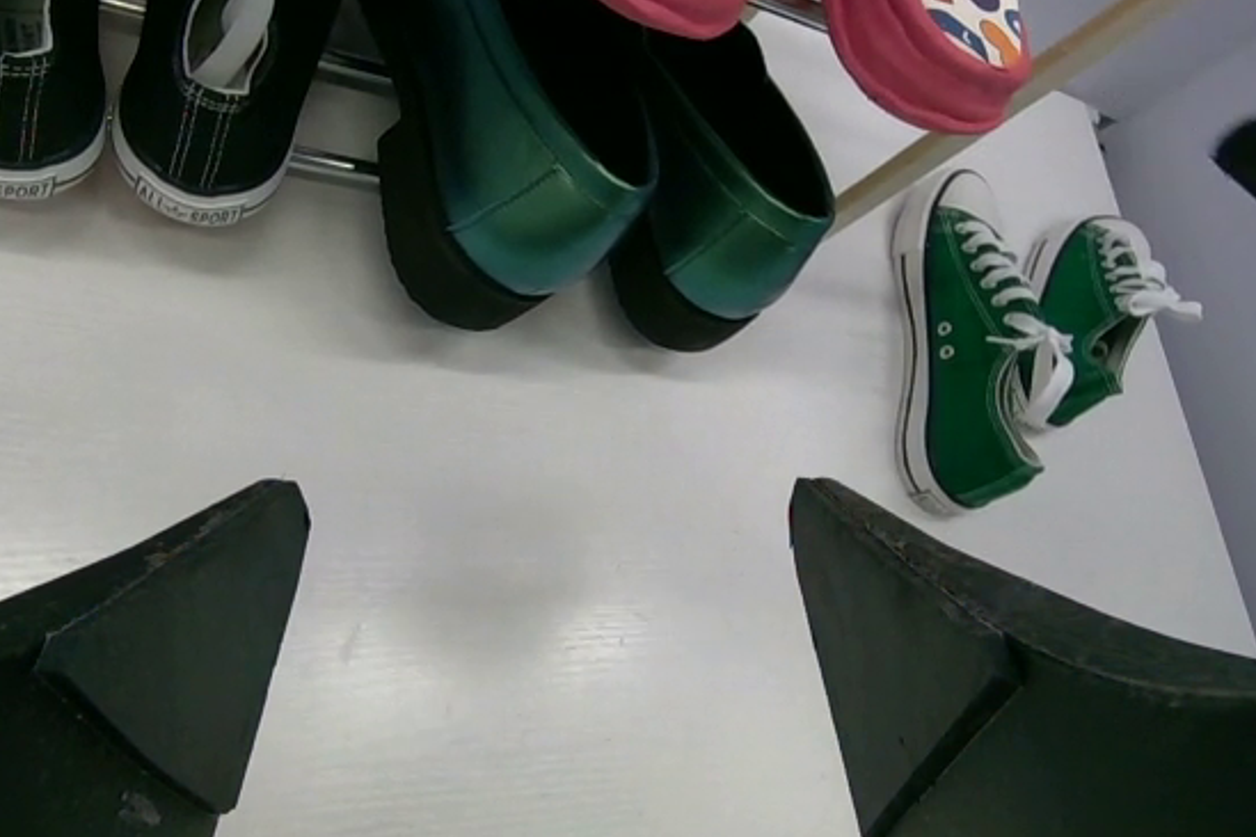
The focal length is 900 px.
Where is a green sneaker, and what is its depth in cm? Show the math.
Position in the image: (968, 303)
Edges: (906, 343), (1066, 339)
Apparent size = sqrt((1066 - 906)^2 + (343 - 339)^2) = 160 px
Physical size: about 9.4 cm
Depth = focal length * physical size / apparent size = 900 * 9.4 / 160 = 52.9 cm
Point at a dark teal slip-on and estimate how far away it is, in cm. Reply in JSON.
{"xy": [740, 213], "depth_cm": 38.6}
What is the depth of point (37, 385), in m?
0.336
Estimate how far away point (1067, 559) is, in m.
0.609
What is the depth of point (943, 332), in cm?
56.4
